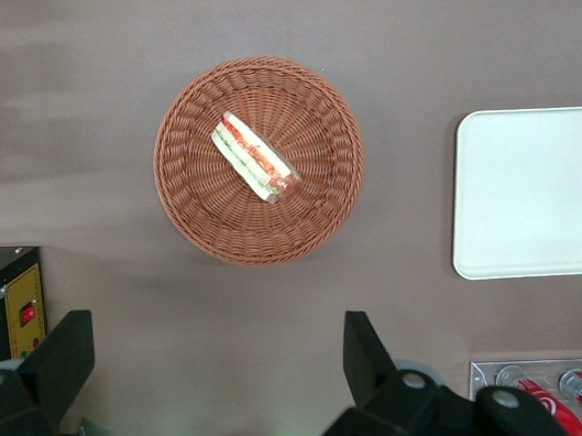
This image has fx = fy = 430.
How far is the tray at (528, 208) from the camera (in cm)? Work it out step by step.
Actual size ≈ 25.3 cm
Edge pixels: (528, 109), (528, 275)
Size in pixels = 275 - 109 = 166 px
Distance from the camera = focal length · actual size / size in pixels = 430 · 25.3 / 166 = 65.5 cm
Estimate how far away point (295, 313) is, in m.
0.658
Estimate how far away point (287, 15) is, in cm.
59.1
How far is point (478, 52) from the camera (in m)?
0.600
